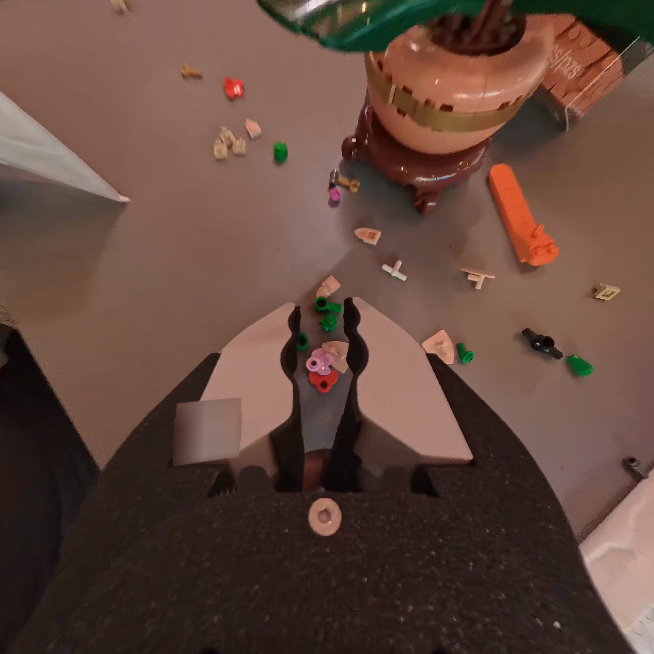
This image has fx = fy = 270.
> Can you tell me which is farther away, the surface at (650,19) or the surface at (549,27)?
the surface at (549,27)
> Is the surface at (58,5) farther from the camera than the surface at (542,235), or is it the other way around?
the surface at (58,5)
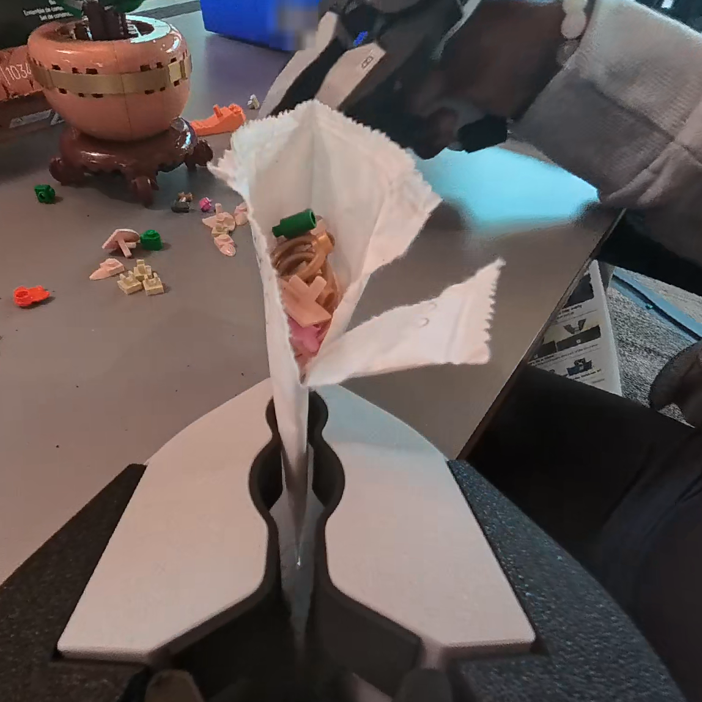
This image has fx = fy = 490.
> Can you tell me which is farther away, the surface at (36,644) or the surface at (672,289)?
the surface at (672,289)
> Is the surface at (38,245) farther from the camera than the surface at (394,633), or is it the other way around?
the surface at (38,245)
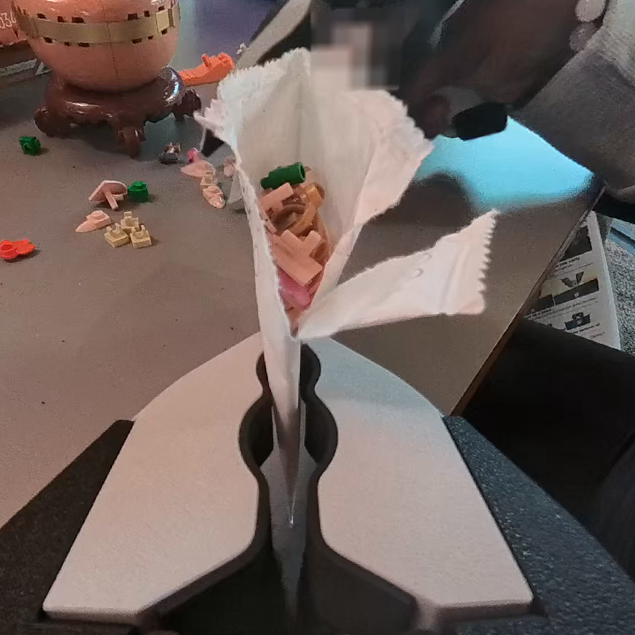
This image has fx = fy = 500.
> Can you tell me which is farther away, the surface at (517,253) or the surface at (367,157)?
the surface at (517,253)
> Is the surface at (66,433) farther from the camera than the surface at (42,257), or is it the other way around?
the surface at (42,257)
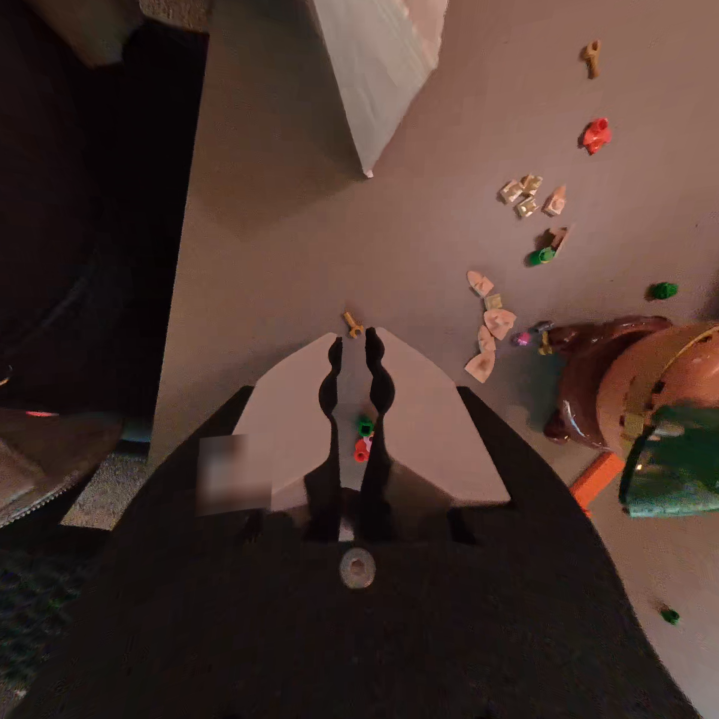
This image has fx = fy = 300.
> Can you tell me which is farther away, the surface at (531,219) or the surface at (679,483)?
the surface at (531,219)
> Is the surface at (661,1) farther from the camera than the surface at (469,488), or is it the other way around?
the surface at (661,1)
